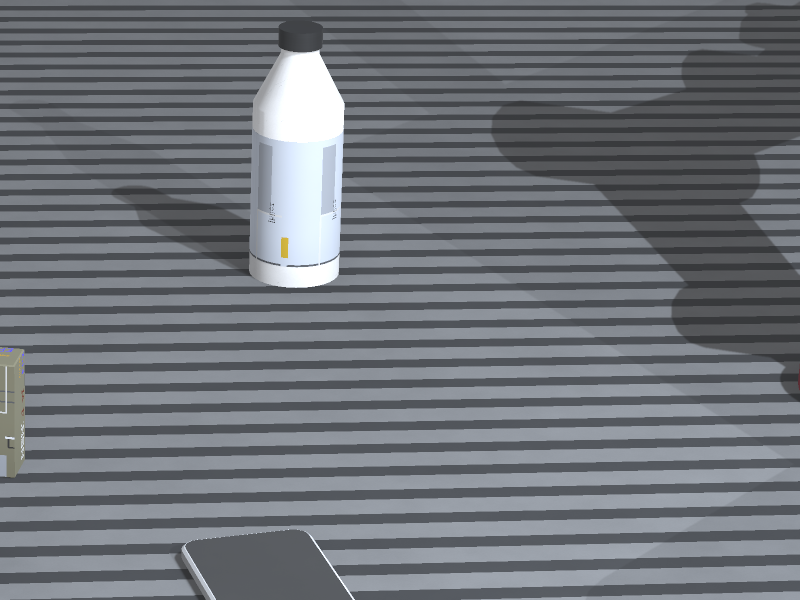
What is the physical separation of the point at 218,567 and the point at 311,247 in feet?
1.472

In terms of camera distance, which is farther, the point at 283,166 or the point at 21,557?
the point at 283,166

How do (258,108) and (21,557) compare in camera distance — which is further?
(258,108)

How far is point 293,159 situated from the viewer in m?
2.220

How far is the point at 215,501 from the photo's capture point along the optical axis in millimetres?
1937

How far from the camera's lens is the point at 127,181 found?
2438 millimetres

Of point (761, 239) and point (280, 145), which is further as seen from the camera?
point (761, 239)

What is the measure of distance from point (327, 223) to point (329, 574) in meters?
0.459

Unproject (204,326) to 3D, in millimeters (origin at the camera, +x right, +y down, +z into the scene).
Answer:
(-129, 18, 2184)

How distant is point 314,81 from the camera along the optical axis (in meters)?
2.214

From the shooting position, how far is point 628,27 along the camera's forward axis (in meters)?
2.844

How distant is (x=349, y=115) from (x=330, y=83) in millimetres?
372

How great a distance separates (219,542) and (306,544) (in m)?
0.049

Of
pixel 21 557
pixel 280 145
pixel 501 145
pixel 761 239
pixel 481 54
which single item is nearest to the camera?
pixel 21 557

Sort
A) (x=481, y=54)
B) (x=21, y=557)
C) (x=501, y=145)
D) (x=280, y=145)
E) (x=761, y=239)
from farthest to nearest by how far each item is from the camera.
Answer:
(x=481, y=54), (x=501, y=145), (x=761, y=239), (x=280, y=145), (x=21, y=557)

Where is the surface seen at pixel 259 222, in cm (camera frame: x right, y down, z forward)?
(-9.6, -5.3, 224.9)

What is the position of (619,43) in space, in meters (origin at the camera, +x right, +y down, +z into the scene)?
(0.186, -0.218, 2.800)

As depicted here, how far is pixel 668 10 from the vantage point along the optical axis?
289.5 centimetres

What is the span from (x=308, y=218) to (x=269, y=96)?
8.8 centimetres

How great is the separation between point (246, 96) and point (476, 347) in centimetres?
53.0

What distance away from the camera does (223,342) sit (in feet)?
7.088

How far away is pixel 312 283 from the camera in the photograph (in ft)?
7.404

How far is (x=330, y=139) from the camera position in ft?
7.298
